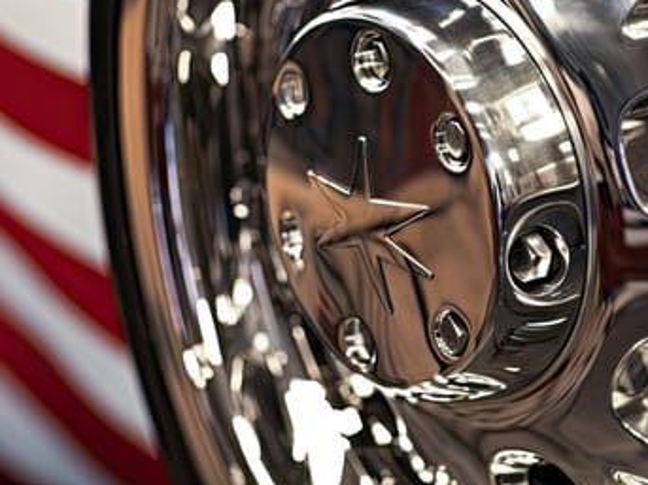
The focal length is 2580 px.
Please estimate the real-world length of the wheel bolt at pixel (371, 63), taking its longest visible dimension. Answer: 2.7 cm
